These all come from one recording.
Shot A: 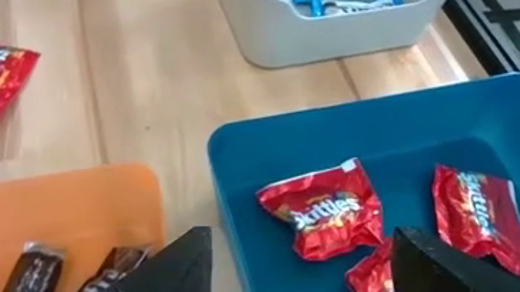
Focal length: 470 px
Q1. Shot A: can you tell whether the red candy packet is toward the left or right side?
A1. right

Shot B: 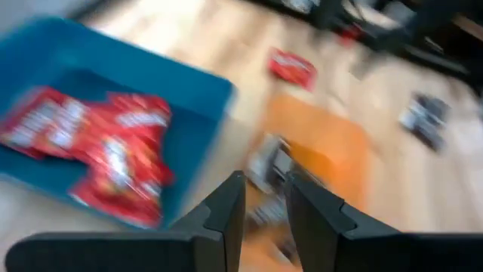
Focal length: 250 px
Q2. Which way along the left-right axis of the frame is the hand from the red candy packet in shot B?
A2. right

